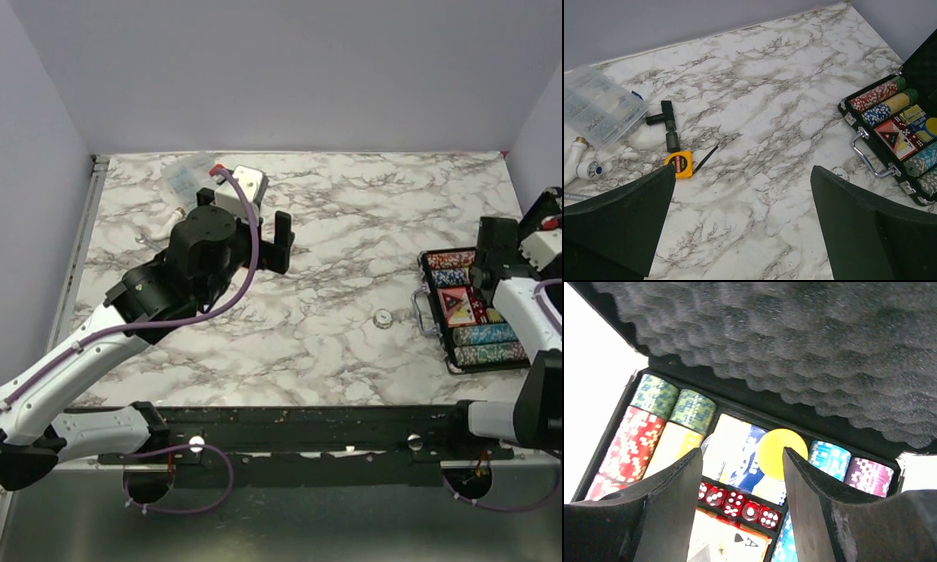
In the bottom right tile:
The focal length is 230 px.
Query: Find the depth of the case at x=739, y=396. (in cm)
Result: approximately 22.8 centimetres
